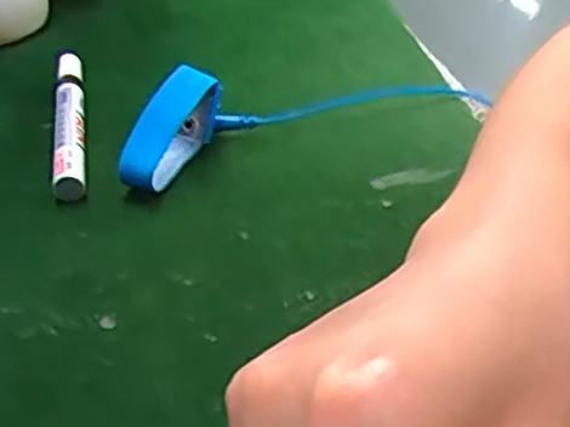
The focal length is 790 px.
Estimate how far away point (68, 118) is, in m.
0.416
